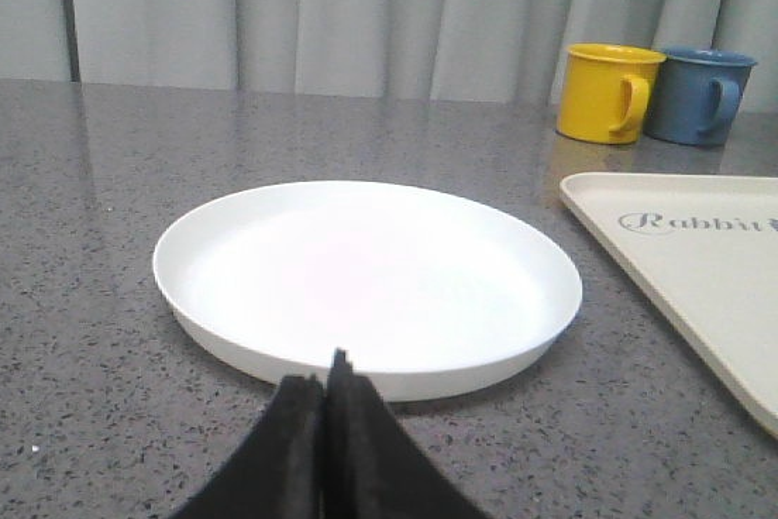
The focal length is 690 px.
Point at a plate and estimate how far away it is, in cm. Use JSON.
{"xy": [368, 275], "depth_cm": 32.9}
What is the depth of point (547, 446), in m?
0.228
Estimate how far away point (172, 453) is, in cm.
21.7
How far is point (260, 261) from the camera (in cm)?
33.7
